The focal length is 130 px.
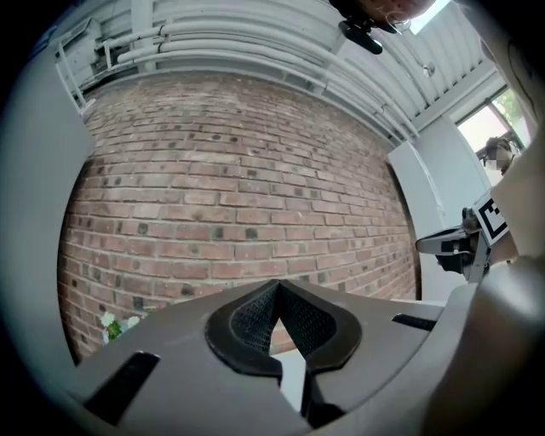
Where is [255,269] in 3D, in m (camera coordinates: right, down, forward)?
(-0.059, 0.163, 0.384)

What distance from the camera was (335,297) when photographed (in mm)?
71

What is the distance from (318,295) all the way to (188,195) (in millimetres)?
455

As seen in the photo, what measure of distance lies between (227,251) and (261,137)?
1.711ft

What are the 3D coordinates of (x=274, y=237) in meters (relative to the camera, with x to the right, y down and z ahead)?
(-0.001, 0.068, 0.435)

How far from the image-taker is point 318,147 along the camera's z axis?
2.192 ft

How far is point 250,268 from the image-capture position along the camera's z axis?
38.0 cm

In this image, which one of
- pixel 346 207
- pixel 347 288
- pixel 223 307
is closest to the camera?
pixel 223 307

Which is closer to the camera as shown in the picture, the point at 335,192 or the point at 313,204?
the point at 313,204

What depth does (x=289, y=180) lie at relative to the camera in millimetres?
528

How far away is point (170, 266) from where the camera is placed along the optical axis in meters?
0.304

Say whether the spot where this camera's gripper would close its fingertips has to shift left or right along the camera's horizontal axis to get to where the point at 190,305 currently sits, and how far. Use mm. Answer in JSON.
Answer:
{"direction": "left", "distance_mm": 57}

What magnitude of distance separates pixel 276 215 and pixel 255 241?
12.2 centimetres

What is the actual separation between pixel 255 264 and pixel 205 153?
45.4cm

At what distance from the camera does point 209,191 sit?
16.14 inches

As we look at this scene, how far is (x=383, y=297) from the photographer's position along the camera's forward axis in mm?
520

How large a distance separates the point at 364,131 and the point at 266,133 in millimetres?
1272

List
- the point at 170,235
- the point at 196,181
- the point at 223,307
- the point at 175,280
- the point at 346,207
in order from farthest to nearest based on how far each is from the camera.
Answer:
the point at 346,207, the point at 196,181, the point at 170,235, the point at 175,280, the point at 223,307

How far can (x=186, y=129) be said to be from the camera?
440mm

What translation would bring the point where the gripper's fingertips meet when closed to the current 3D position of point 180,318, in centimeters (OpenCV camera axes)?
(-5.5, -0.3, -6.5)

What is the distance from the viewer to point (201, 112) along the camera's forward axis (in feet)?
1.617

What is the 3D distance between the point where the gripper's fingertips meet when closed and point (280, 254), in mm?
323

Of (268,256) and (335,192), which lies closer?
(268,256)

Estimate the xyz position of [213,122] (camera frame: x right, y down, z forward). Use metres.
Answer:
(-0.292, -0.452, 0.496)

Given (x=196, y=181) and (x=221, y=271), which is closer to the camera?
(x=221, y=271)

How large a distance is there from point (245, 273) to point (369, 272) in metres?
0.592

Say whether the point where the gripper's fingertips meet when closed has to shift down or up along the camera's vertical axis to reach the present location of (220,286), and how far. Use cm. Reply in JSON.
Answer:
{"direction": "down", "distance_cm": 15.0}
